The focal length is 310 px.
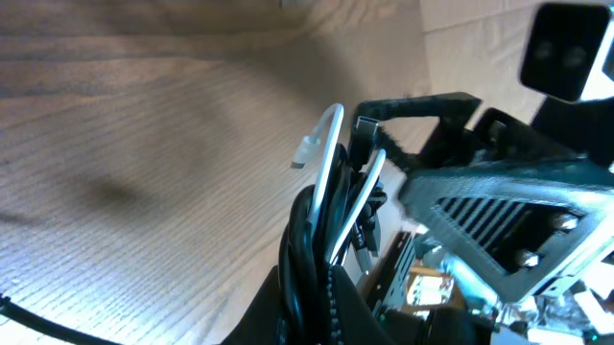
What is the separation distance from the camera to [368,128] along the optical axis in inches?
7.07

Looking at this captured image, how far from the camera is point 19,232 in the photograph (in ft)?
0.523

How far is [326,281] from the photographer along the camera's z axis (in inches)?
3.26

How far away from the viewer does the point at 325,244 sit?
93 millimetres

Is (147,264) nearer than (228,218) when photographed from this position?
Yes

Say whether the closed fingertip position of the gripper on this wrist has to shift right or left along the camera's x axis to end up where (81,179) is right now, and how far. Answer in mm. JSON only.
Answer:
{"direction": "left", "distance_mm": 133}

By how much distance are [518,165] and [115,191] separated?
0.218m

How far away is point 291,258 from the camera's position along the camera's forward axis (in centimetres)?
8.6

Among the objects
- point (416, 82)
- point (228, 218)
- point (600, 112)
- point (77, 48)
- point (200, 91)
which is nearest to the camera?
point (600, 112)

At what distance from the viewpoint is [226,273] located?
26.8 cm

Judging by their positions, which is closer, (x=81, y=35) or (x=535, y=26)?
(x=535, y=26)

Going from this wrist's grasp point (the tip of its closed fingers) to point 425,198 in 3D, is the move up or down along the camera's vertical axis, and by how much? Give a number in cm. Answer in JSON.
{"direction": "up", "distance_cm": 2.4}

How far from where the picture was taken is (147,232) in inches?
8.38

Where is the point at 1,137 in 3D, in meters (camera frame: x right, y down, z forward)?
(-0.154, -0.018, 0.154)

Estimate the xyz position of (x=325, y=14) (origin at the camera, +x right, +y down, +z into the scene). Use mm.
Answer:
(21, -201, 395)

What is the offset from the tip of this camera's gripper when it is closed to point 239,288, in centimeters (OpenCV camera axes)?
(-6.2, 7.1, 18.4)

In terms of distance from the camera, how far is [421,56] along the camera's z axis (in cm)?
73.4

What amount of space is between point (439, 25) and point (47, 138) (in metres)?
0.788

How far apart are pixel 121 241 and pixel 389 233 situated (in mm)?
459

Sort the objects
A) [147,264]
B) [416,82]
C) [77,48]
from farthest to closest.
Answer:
[416,82], [147,264], [77,48]

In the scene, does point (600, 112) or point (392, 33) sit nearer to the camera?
point (600, 112)

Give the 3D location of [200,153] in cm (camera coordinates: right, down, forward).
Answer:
(-8.6, -1.5, 24.8)

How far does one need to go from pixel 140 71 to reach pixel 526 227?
23.7 centimetres

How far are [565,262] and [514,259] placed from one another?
0.055ft

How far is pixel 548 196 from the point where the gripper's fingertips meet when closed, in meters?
0.093

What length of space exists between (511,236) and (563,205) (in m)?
0.022

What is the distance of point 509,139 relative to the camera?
0.166 m
